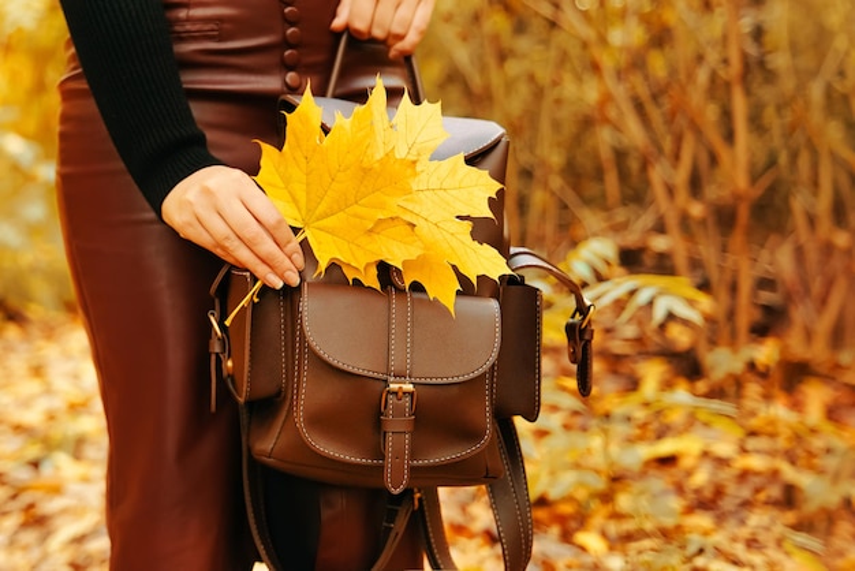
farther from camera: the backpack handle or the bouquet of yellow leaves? backpack handle
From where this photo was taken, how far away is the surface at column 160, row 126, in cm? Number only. 117.6
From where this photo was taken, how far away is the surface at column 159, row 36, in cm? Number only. 117.7
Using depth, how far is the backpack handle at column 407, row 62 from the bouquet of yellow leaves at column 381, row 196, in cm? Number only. 26.3
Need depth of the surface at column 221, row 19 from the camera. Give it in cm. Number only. 123.1
